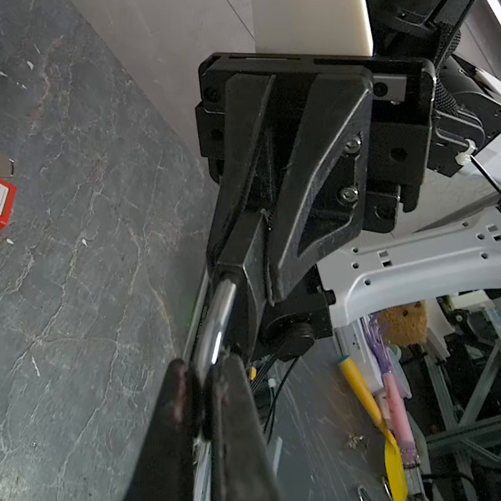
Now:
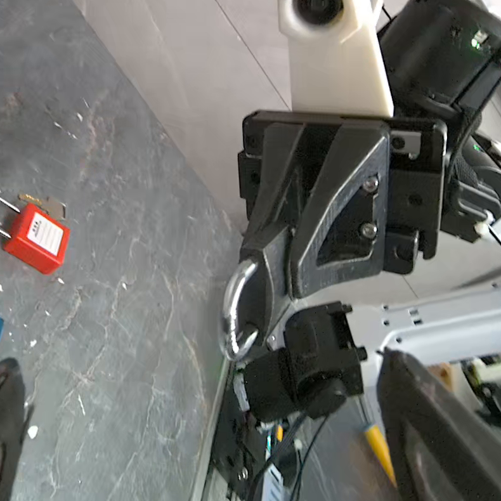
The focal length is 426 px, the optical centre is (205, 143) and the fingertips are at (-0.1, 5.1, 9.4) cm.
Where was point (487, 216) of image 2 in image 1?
[469, 145]
